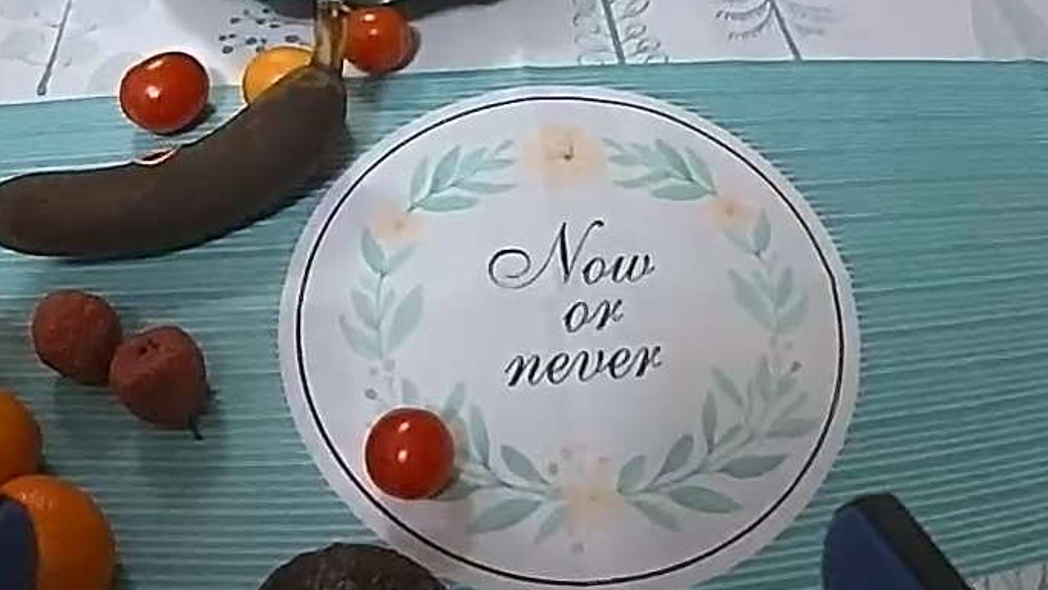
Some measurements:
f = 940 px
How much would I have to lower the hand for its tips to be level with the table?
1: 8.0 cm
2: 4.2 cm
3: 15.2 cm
3: 15.2 cm
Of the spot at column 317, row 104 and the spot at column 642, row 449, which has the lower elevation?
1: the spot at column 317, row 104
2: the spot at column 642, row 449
2: the spot at column 642, row 449
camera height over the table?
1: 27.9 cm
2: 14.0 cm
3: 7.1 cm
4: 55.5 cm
1: 27.9 cm
